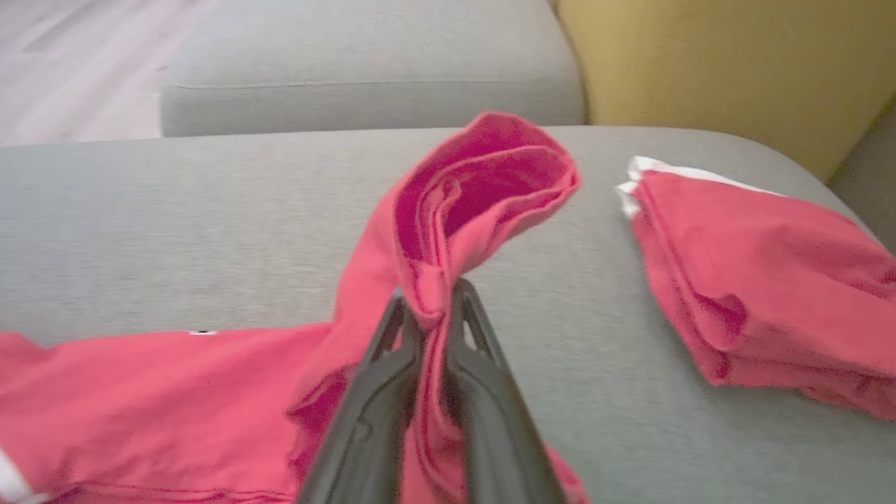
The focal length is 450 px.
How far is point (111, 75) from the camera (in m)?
1.29
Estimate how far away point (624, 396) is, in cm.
22.5
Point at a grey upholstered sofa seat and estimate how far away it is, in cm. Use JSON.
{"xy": [380, 26], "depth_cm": 58.1}
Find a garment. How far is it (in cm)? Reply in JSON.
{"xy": [795, 311], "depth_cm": 20.2}
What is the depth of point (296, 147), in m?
0.38
